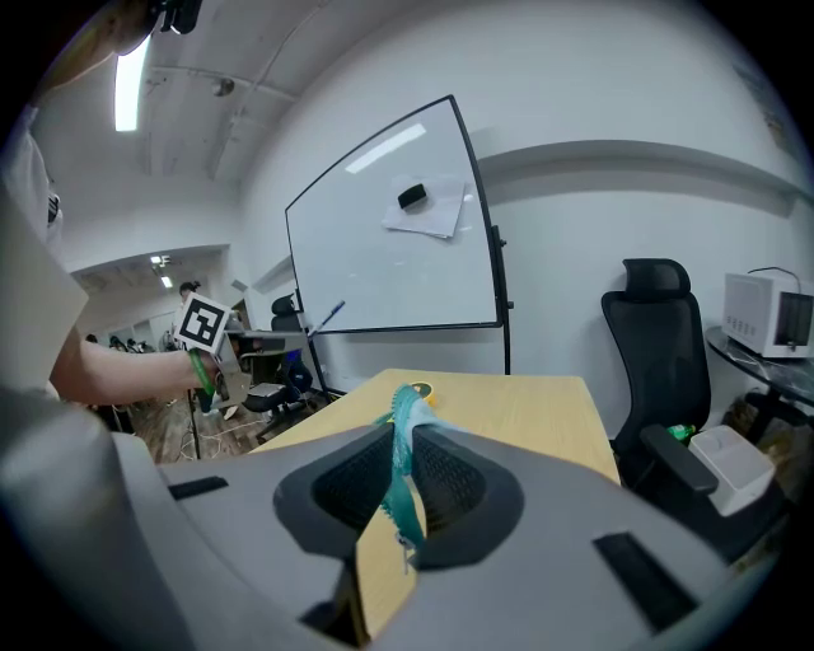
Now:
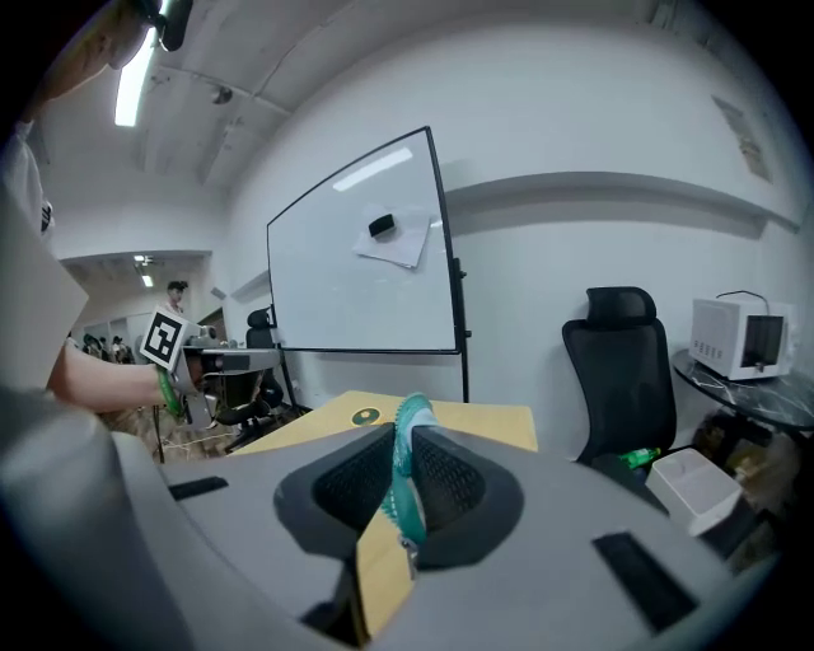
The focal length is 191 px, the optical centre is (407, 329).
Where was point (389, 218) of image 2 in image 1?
[420, 187]
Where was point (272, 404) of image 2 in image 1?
[302, 390]
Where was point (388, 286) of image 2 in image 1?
[423, 259]
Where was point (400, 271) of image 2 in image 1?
[434, 243]
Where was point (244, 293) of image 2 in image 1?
[266, 282]
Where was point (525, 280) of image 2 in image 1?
[561, 251]
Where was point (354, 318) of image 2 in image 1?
[386, 295]
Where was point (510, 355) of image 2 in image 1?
[547, 329]
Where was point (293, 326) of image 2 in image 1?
[320, 309]
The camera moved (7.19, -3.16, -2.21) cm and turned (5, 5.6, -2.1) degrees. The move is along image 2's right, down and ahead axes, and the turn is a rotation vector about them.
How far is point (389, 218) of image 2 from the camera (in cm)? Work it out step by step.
Match in image 1: (420, 187)
Lens distortion: too large to triangulate
Depth ~ 64.0 cm
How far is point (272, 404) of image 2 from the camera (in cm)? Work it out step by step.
Match in image 1: (302, 390)
Lens distortion: too large to triangulate
Depth ~ 132.5 cm
